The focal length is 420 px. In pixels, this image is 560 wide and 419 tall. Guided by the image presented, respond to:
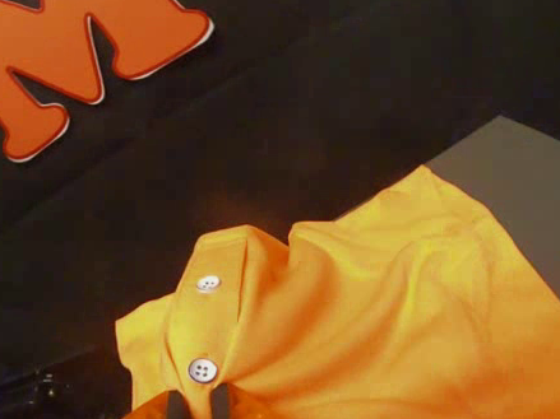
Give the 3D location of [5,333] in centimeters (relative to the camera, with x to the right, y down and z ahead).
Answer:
(-57.1, 30.3, 71.1)

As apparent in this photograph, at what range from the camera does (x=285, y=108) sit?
0.634 m

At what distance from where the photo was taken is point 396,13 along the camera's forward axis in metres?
0.614

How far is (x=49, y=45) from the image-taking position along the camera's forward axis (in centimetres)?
48.7

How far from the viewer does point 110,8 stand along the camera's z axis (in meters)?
0.491

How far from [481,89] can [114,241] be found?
76.2 cm

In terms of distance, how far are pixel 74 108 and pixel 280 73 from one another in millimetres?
313

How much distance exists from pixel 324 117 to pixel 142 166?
0.991 feet

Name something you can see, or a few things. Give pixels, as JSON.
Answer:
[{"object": "orange shirt", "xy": [390, 350]}]

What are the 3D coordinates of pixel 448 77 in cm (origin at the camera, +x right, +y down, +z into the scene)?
(31.9, -27.6, 69.3)

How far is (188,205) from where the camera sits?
0.670 meters

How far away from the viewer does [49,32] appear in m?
0.479

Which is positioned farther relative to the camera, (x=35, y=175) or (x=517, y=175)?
(x=35, y=175)

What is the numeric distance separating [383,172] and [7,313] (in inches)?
31.40

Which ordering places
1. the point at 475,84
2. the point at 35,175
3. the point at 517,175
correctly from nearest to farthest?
1. the point at 517,175
2. the point at 35,175
3. the point at 475,84

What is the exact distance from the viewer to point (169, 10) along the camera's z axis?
0.516 metres

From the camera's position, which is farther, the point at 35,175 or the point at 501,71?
the point at 501,71

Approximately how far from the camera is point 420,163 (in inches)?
29.65
